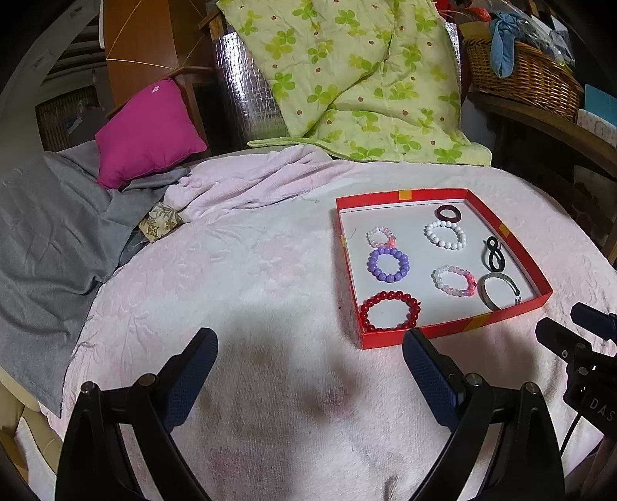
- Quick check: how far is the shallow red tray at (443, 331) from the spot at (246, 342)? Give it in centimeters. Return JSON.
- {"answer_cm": 20.8}
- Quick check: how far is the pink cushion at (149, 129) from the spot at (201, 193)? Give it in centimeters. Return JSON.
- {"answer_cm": 32.6}
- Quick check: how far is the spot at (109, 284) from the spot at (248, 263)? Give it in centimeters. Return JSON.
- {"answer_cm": 36.2}
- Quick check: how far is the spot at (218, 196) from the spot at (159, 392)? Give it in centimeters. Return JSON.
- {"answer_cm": 54.6}
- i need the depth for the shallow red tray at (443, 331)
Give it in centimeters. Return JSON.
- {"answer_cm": 20.0}
